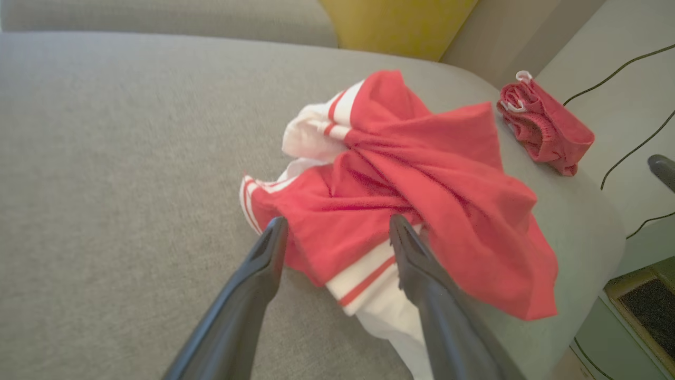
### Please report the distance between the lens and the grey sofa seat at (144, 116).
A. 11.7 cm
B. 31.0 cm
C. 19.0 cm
C

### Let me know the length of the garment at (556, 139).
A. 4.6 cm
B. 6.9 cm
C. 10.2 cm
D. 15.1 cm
D

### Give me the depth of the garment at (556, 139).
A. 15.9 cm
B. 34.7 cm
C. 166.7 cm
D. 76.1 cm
B

